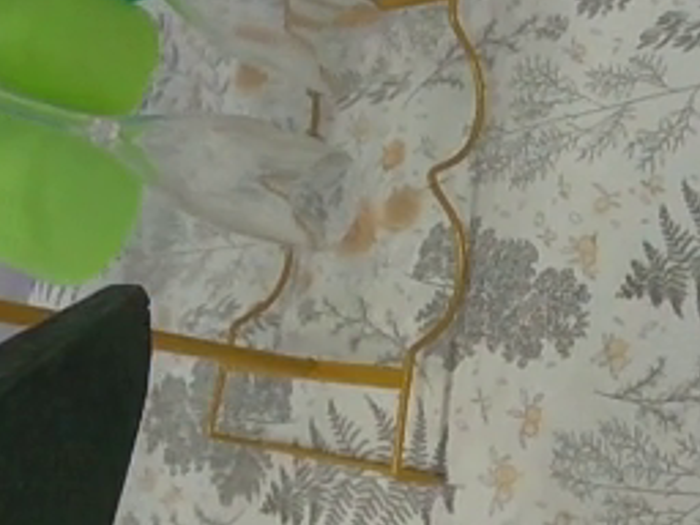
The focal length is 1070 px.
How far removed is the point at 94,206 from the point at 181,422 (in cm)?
28.2

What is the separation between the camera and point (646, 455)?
53.7 cm

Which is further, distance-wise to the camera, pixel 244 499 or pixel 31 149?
pixel 244 499

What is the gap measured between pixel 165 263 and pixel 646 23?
423 mm

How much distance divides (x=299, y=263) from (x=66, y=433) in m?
0.618

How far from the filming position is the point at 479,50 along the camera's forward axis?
669 millimetres

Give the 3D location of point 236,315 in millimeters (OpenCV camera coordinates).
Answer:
(-79, 36, 775)

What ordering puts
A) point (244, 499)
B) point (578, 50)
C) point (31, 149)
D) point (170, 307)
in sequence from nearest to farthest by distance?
point (31, 149) → point (578, 50) → point (244, 499) → point (170, 307)

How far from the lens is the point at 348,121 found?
738 mm

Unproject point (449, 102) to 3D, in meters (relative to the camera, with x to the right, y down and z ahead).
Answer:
(0.064, -0.102, 0.677)

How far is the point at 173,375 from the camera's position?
0.809 meters

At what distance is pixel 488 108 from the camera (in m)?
0.654

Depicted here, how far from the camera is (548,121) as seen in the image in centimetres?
62.0

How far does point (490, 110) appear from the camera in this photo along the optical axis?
2.138 feet

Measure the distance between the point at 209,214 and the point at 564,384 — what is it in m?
0.212

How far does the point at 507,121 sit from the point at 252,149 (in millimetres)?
194

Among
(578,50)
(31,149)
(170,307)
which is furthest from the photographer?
(170,307)

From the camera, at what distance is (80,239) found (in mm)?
550

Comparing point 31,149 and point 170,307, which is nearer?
point 31,149

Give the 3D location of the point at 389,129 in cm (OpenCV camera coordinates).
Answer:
(2.7, -8.9, 70.8)

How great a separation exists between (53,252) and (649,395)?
0.307m

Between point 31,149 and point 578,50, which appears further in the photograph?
point 578,50

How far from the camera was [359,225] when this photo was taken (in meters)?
0.708
